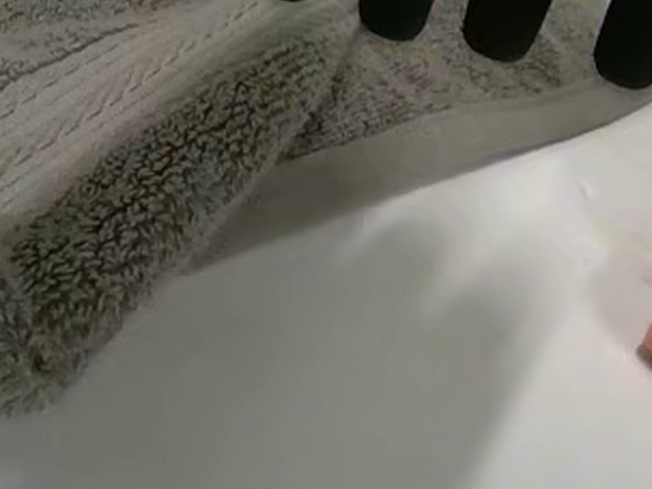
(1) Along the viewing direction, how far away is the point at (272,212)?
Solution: 19.7 cm
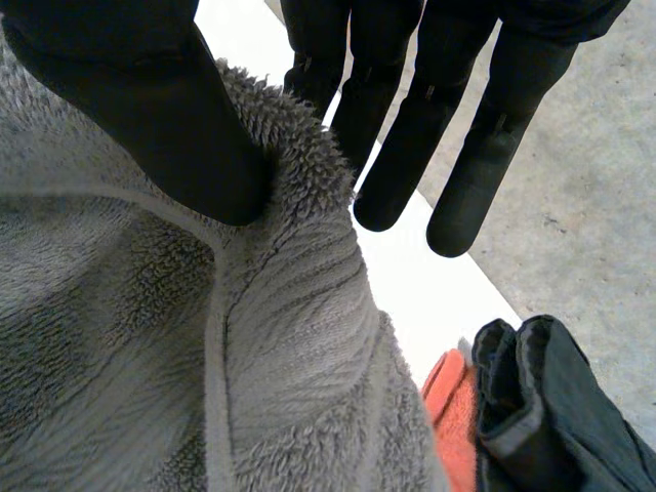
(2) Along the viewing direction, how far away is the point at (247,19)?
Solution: 49.0 cm
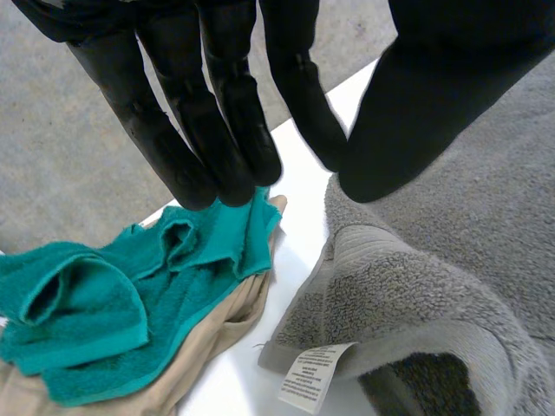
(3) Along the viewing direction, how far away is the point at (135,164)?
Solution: 60.4 cm
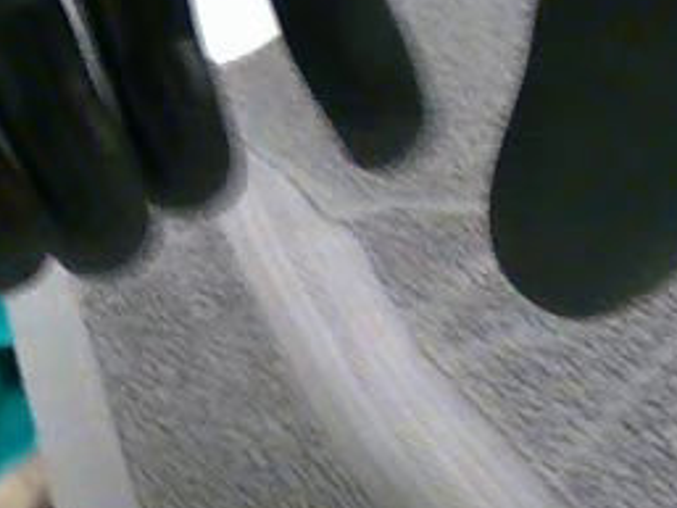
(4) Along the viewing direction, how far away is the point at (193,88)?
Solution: 13.2 cm
